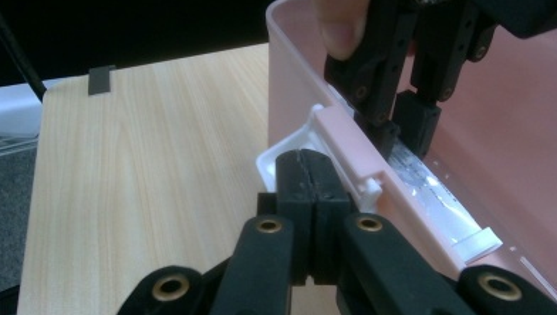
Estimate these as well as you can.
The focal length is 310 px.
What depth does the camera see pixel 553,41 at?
18 cm
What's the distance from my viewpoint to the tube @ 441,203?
15 cm
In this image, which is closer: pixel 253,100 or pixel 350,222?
pixel 350,222
